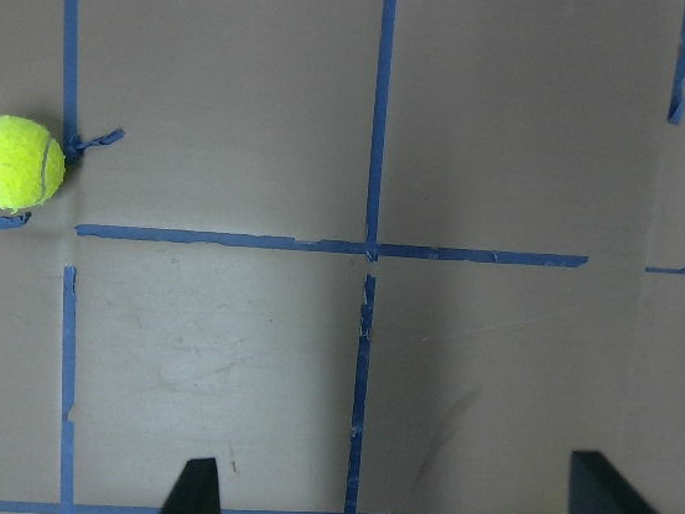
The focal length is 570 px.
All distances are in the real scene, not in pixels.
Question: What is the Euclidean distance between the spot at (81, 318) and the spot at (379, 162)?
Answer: 27.5 cm.

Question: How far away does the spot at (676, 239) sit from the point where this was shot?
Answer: 48.9 cm.

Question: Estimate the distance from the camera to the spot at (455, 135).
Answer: 46.6 cm.

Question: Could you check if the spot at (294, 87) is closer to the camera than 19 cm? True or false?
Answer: False.

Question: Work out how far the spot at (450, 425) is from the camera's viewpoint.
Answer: 50.0 cm.

